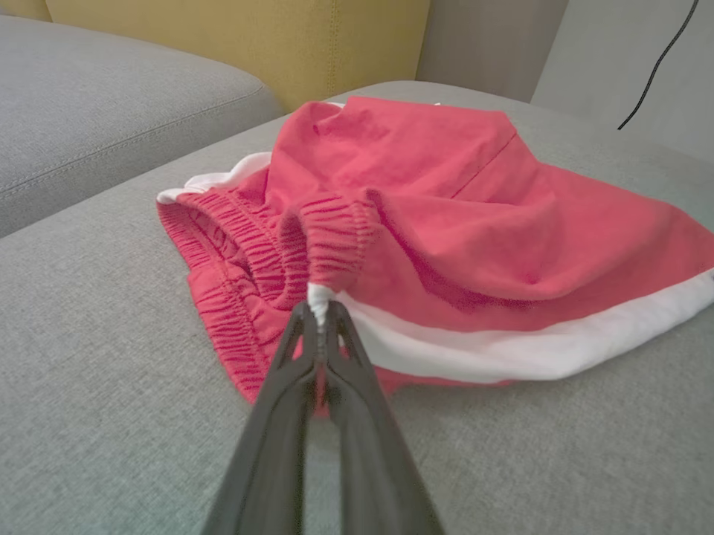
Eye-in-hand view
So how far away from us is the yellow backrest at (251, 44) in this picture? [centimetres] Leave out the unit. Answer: 61.9
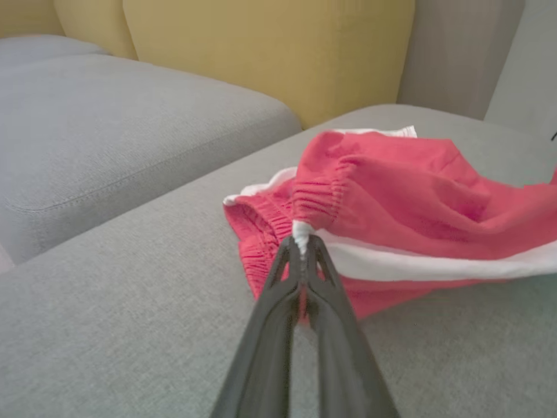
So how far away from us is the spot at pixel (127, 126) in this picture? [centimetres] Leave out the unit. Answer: 50.0
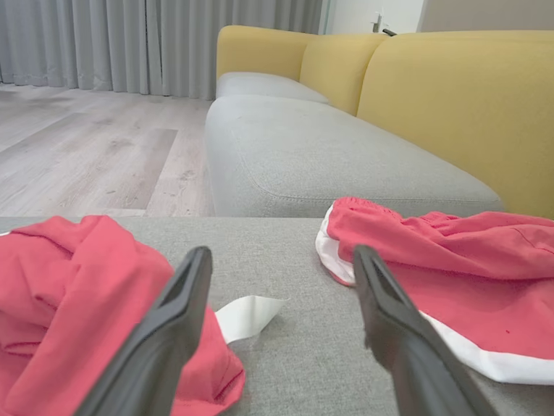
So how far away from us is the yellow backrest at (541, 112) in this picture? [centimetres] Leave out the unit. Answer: 71.2
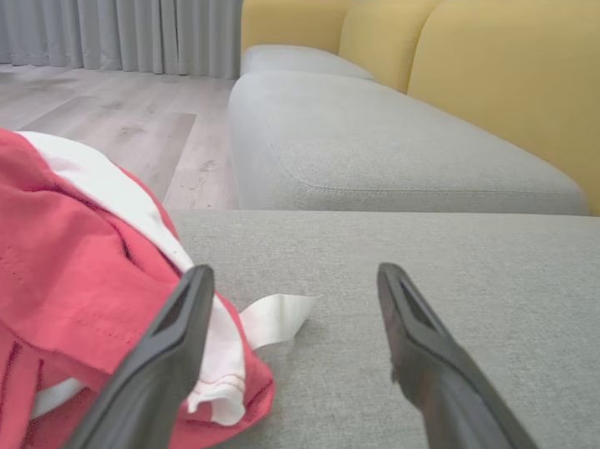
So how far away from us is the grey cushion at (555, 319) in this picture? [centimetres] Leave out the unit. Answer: 26.7
